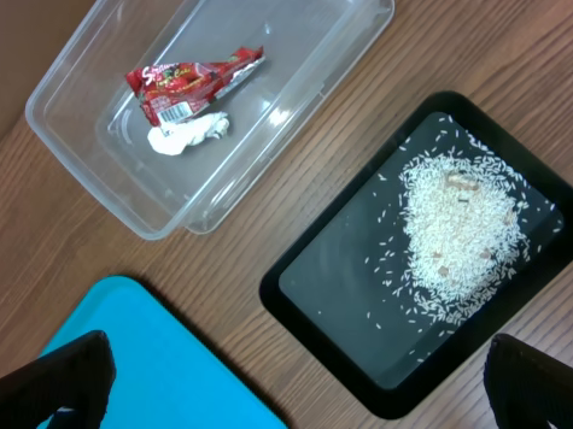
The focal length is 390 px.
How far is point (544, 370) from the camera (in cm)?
7.3
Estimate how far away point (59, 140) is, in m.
0.364
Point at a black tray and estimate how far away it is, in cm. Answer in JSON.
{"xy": [326, 295], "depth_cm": 41.6}
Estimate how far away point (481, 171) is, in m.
0.381
